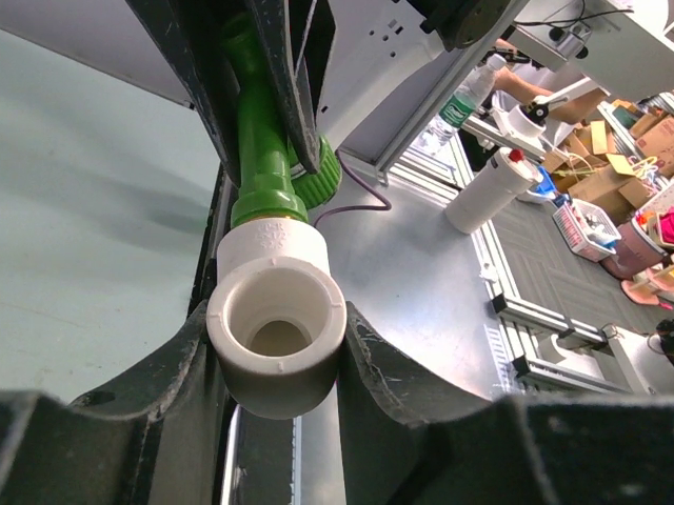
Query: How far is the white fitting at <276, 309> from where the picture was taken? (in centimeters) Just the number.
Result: 12.6
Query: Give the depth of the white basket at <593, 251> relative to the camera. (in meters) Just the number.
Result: 3.277
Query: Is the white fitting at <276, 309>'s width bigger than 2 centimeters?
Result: Yep.
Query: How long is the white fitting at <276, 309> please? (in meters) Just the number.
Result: 0.057
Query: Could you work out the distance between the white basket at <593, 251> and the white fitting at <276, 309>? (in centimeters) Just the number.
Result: 385.0
